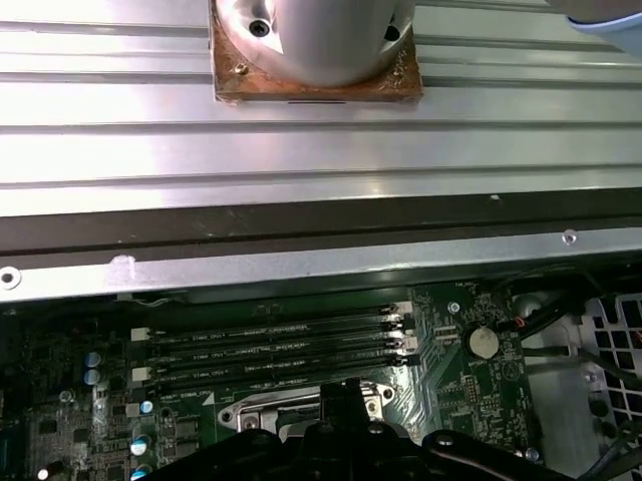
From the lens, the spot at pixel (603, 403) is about 27.0 centimetres away.
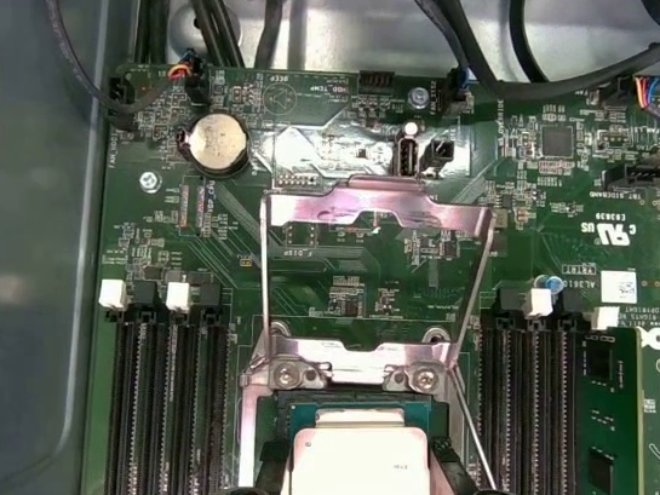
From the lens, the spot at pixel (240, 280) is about 16.7 centimetres away.
